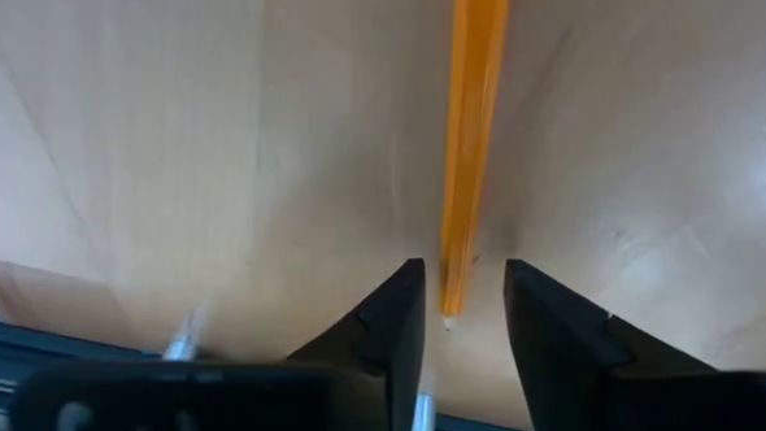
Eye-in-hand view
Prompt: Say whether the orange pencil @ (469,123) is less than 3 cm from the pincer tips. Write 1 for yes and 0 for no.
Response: 0

